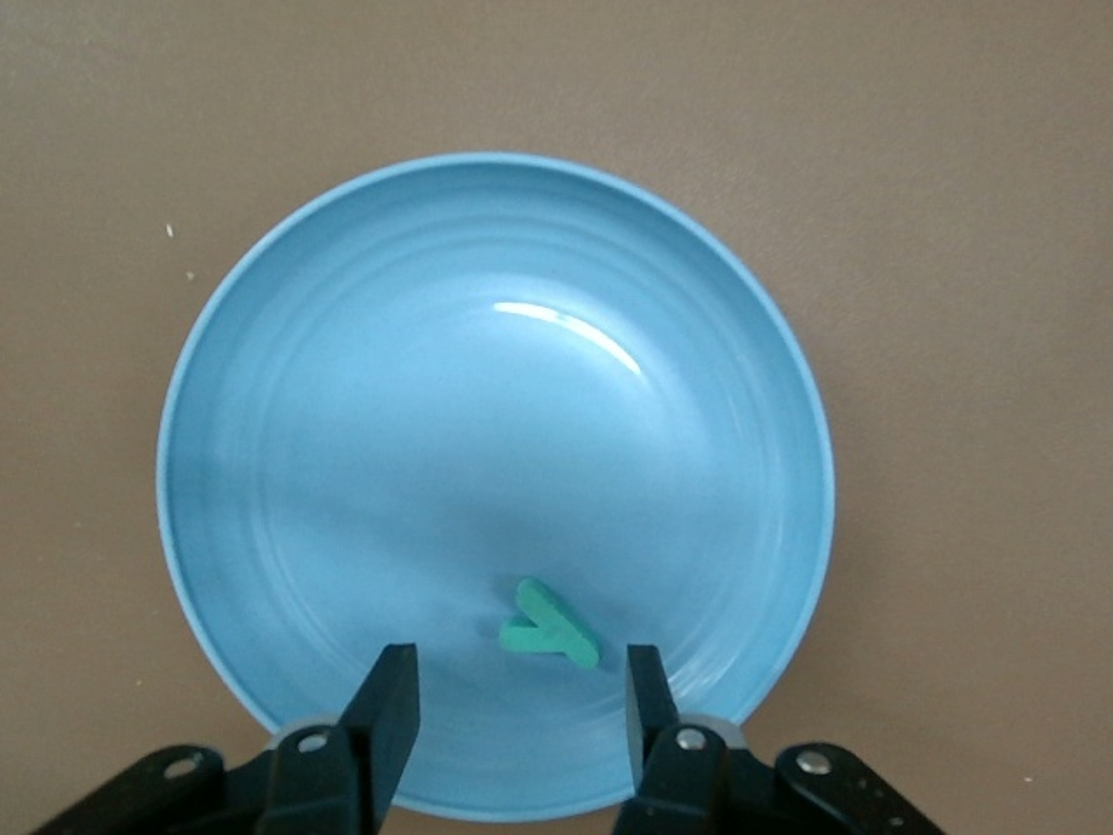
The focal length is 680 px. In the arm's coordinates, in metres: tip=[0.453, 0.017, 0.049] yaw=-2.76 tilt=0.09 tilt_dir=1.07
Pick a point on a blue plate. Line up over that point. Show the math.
Blue plate: pixel (484, 373)
Spot straight below the gripper: (539, 601)
Error right in the image ≈ -0.017 m
Error up in the image ≈ 0.071 m
Image right, in the arm's axes = (cos(yaw), sin(yaw)) = (cos(-2.76), sin(-2.76)) = (-0.928, -0.372)
Image up, in the arm's axes = (-sin(yaw), cos(yaw)) = (0.372, -0.928)
Move = error right × image right + error up × image up = -0.017 × (-0.928, -0.372) + 0.071 × (0.372, -0.928) = (0.042, -0.060) m
Target = tip + move = (0.453, 0.017) + (0.042, -0.060) = (0.495, -0.043) m
Length of the move = √(0.042² + (-0.060)²) = 0.073 m
Lined up already (within 0.02 m)? 0.073 ≥ 0.02, so no
